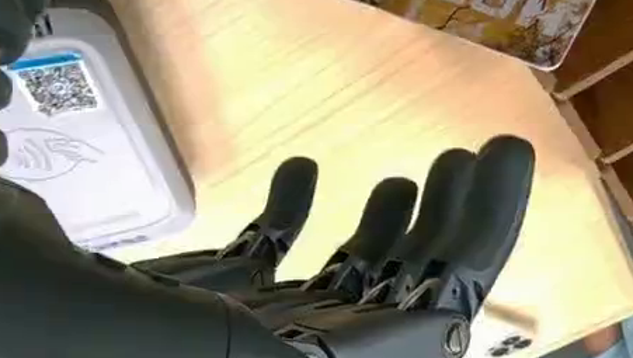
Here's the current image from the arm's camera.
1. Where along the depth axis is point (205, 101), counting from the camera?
26.3cm
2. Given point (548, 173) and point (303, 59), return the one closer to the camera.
Point (303, 59)
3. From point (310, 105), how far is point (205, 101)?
4.4cm
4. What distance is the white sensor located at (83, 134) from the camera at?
24.4cm
